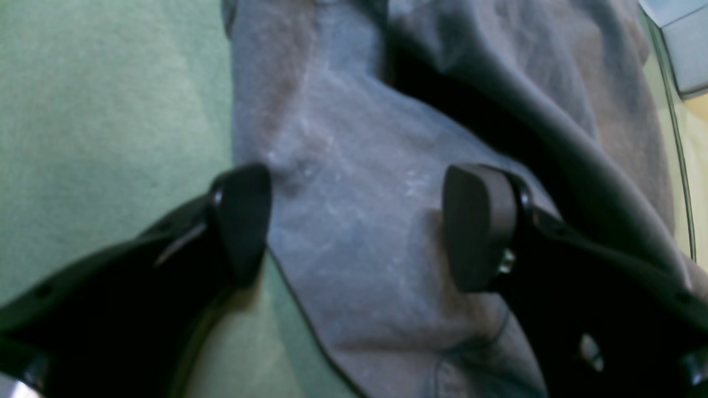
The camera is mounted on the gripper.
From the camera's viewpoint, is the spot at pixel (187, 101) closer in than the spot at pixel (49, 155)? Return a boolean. false
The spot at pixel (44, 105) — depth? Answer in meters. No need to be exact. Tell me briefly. About 0.09 metres from the camera.
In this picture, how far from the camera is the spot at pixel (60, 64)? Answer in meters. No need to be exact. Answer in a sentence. It's about 0.09 metres away.
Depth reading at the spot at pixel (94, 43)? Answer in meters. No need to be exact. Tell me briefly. Around 0.09 metres.
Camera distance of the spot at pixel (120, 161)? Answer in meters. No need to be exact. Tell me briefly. 0.09 metres.
